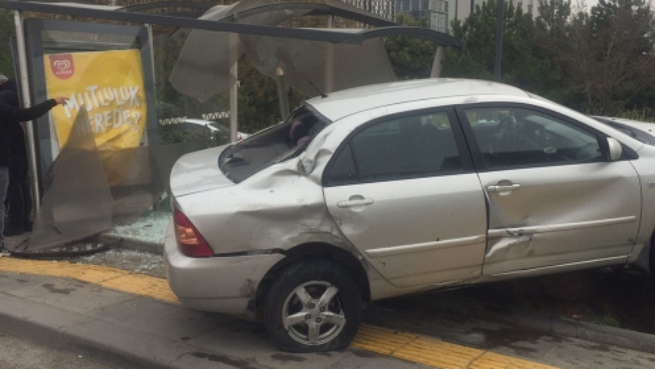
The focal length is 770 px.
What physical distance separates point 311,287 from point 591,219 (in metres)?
1.95

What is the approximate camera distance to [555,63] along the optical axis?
36302mm

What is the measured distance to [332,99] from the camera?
5678mm

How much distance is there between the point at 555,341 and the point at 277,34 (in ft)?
10.5

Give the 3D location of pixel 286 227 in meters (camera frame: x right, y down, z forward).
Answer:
(-0.25, 0.26, 4.69)

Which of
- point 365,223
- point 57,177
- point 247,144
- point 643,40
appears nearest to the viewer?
point 365,223

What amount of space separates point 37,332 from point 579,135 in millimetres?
4108

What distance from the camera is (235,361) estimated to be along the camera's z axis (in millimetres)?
4805

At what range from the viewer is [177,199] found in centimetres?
489

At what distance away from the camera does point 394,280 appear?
492 cm

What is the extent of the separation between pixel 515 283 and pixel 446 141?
5.51 ft

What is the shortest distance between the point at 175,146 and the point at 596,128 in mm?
5229

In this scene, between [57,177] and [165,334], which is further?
[57,177]

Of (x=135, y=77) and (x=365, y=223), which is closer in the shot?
(x=365, y=223)

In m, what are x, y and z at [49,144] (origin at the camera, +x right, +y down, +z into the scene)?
(-2.93, -0.42, 8.12)

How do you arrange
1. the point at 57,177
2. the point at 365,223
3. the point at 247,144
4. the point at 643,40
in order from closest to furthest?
the point at 365,223, the point at 247,144, the point at 57,177, the point at 643,40

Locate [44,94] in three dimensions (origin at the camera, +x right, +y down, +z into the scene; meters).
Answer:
(-2.96, -0.94, 8.06)

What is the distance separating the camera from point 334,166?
4.84m

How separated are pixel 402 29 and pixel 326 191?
2.15 metres

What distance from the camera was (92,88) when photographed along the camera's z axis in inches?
334

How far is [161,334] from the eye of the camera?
17.5ft

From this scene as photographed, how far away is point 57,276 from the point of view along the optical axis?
6.89 meters

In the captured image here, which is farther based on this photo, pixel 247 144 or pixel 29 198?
pixel 29 198
